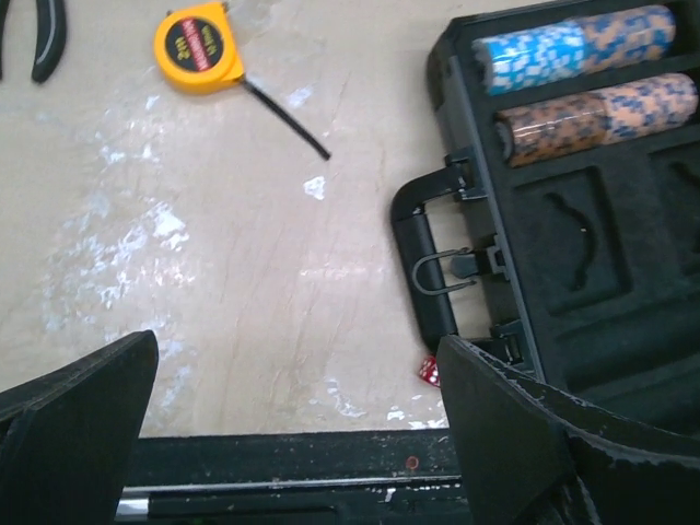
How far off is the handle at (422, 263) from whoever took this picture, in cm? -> 34.1 centimetres
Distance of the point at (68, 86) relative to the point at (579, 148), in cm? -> 35.9 centimetres
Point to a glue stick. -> Not visible
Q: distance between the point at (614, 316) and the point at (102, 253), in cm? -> 35.7 centimetres
